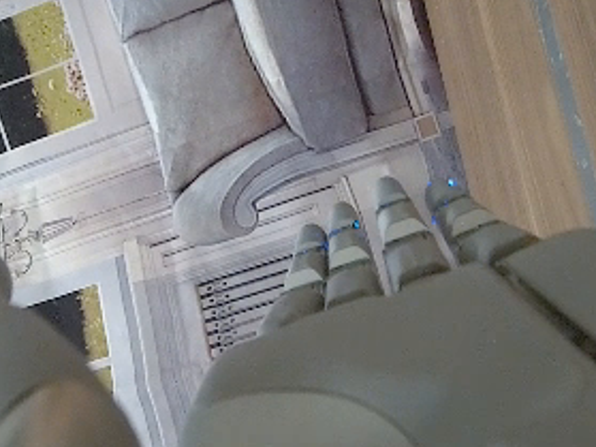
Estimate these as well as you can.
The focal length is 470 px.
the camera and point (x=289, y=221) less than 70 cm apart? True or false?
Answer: True.
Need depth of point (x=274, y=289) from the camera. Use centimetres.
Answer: About 55.7 cm from the camera.
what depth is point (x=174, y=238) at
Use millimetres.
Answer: 575 mm, roughly.
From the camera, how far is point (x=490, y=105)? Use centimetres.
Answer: About 41.0 cm from the camera.
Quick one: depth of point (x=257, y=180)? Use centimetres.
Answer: 57.0 cm, roughly.
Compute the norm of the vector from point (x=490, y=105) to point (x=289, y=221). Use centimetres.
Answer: Roughly 25.1 cm in a straight line.
